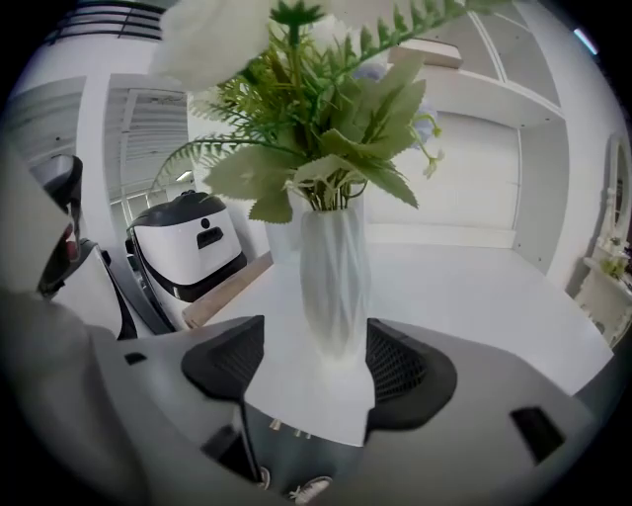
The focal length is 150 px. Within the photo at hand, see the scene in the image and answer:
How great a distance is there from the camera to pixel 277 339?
0.272 meters

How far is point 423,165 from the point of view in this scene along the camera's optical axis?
0.442m

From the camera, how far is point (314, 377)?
0.198 m

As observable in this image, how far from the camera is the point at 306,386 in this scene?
0.185 meters

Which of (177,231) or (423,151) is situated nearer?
(423,151)

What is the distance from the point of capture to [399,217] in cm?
55.5

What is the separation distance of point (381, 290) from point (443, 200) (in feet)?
1.468

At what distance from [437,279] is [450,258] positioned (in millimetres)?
139

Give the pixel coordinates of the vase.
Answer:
(335, 287)

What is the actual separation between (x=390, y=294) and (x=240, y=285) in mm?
551

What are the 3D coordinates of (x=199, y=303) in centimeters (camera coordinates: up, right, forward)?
(-19.8, -42.7, 45.2)

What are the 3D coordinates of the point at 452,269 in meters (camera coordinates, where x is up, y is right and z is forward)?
(-0.058, 0.416, 0.359)

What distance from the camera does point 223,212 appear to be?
78.6 cm

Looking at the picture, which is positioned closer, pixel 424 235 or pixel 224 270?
pixel 424 235

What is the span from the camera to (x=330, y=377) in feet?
0.636

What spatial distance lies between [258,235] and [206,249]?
36.5cm

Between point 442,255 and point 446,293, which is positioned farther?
point 442,255

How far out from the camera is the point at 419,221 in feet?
1.721
